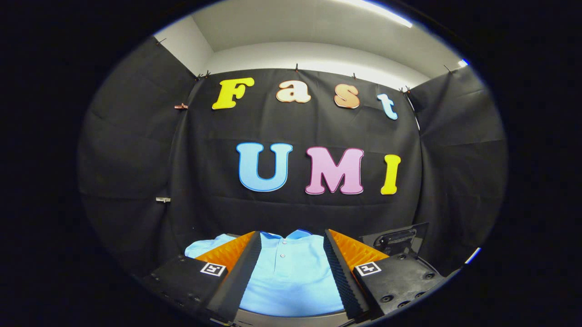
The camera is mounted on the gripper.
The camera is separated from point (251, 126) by 83.8 cm.
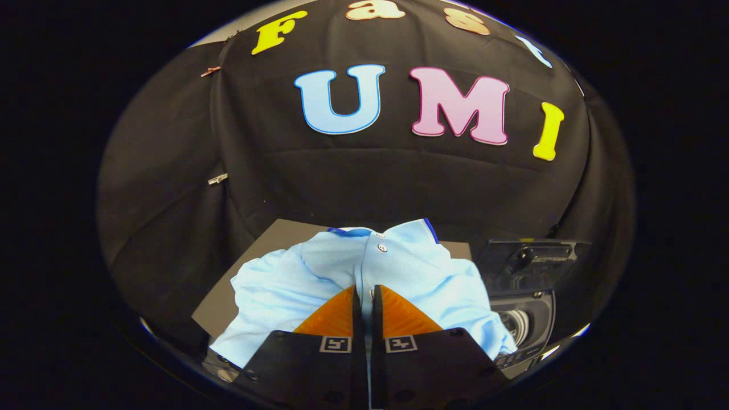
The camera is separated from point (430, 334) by 6.7 cm.
